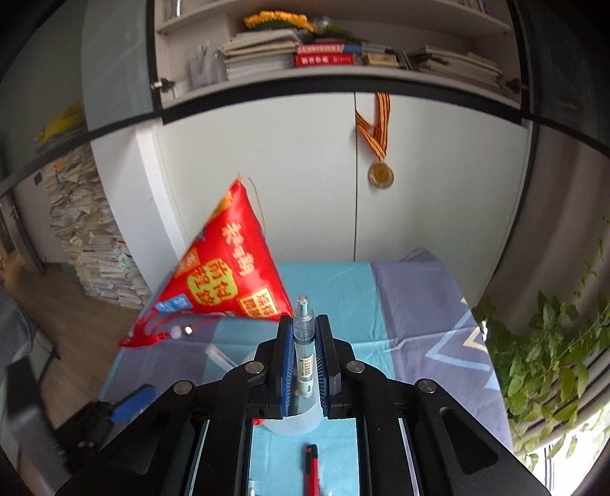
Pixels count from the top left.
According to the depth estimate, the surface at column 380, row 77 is 0.39 m from the camera.
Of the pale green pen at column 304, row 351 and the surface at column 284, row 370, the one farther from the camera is the pale green pen at column 304, row 351.
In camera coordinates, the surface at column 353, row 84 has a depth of 0.41 m.
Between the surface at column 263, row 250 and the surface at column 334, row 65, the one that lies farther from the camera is the surface at column 334, row 65.
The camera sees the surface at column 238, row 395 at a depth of 0.06 m.
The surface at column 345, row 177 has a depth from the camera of 0.54 m.
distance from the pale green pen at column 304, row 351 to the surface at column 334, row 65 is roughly 0.56 m
